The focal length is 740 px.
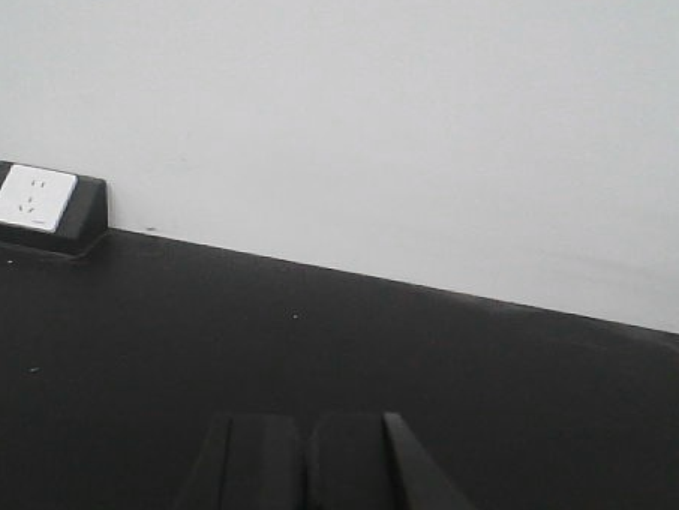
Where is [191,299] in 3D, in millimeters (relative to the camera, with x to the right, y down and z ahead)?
(-172, 51, 851)

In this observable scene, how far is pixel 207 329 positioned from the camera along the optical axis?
80.0 cm

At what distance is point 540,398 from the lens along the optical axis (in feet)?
2.52

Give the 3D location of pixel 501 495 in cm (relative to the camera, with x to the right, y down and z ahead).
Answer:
(13.8, 20.6, 63.8)

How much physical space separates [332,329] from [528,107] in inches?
12.93

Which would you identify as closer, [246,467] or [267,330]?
[246,467]

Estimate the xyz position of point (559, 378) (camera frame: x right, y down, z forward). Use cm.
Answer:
(23.4, 13.2, 80.1)

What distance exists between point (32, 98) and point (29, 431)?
0.47m

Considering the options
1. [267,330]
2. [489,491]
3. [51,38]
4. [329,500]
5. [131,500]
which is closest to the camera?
[329,500]

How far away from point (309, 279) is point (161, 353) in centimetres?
23.9

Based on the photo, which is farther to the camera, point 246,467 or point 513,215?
point 513,215

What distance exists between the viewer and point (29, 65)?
90.5cm

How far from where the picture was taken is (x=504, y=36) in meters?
0.81

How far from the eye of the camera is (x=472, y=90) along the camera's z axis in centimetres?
83.5

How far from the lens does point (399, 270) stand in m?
0.95

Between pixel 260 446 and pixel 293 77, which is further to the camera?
pixel 293 77

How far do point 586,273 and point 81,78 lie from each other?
2.165 feet

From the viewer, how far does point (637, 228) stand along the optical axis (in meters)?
0.88

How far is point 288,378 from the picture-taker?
0.74 meters

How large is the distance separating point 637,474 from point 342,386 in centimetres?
28.1

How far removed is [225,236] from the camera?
38.15 inches

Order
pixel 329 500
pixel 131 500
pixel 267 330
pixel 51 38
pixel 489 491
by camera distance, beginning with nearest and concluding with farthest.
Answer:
pixel 329 500 < pixel 131 500 < pixel 489 491 < pixel 267 330 < pixel 51 38

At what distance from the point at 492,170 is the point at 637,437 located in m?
0.33
